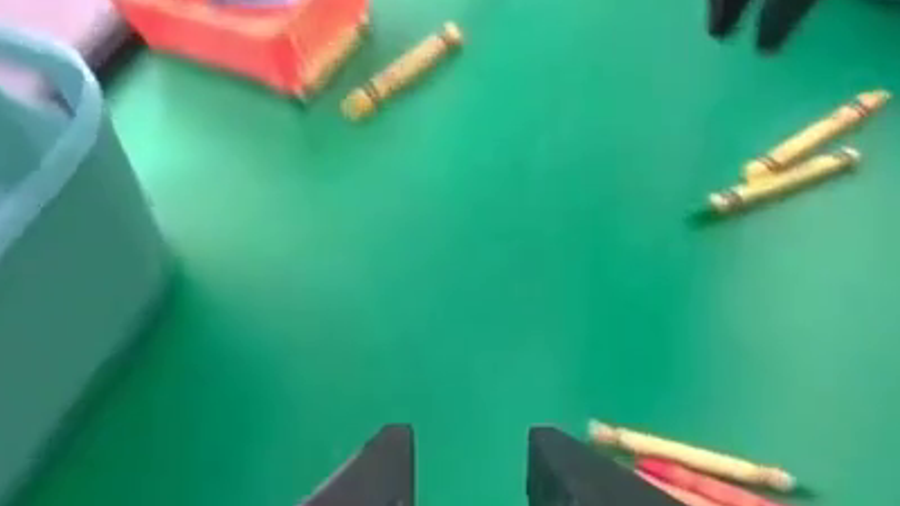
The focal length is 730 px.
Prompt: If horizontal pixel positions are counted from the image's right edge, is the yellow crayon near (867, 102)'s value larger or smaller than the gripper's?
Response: smaller

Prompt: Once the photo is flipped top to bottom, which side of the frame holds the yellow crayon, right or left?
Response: right

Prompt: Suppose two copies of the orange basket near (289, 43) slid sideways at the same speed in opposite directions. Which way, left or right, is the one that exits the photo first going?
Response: left

